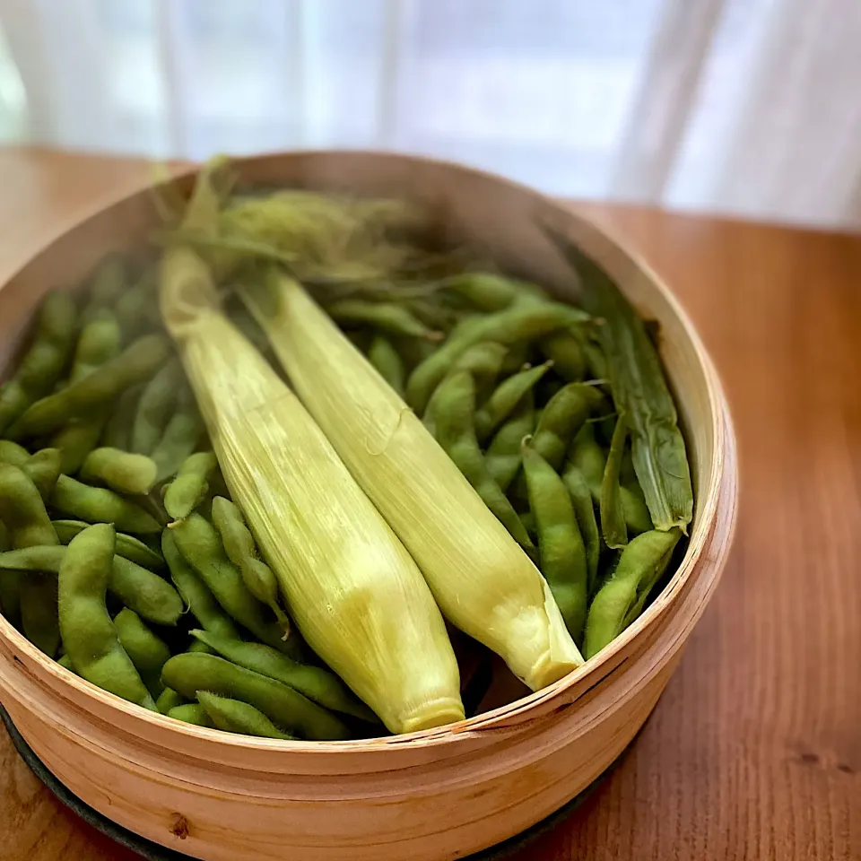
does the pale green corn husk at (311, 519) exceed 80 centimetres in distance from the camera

No.

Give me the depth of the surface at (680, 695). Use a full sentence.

Seen from the camera, the surface at (680, 695) lies at a depth of 51 centimetres.

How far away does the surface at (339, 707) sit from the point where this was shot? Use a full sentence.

Relative to the camera, the surface at (339, 707) sits at a depth of 44 centimetres.

